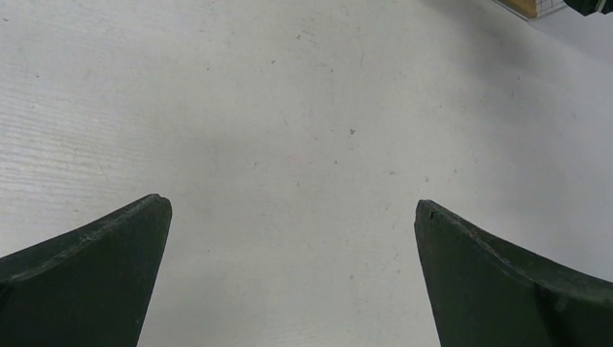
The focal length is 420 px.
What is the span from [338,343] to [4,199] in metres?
0.231

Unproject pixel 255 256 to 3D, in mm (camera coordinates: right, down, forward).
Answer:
(-34, 55, 282)

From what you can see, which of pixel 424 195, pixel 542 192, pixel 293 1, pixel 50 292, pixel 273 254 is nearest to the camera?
pixel 50 292

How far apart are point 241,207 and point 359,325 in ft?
0.434

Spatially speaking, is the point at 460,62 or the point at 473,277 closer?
the point at 473,277

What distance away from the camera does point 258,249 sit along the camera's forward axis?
0.284m

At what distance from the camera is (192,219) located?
26.1cm

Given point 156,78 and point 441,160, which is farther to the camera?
point 441,160

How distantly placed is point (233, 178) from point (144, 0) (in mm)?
126

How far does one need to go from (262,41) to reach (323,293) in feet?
0.618

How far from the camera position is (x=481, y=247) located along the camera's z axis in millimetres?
97

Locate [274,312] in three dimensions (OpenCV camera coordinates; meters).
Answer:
(-0.022, 0.093, 0.284)

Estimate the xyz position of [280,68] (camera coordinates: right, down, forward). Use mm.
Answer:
(-19, -78, 310)

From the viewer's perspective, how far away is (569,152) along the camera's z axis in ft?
1.798

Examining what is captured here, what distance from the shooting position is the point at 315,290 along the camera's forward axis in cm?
30.5

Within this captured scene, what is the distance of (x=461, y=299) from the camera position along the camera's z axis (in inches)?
4.18

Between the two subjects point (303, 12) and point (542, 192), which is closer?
point (303, 12)

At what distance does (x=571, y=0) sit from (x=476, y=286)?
34.6cm

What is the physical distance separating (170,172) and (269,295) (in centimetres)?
10.5

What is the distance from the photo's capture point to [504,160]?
46.0 cm

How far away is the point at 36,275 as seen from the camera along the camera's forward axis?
0.078 m

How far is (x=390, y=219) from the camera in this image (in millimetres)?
354

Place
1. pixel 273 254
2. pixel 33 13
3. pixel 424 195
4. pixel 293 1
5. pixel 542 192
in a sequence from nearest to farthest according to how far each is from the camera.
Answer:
pixel 33 13 < pixel 273 254 < pixel 293 1 < pixel 424 195 < pixel 542 192
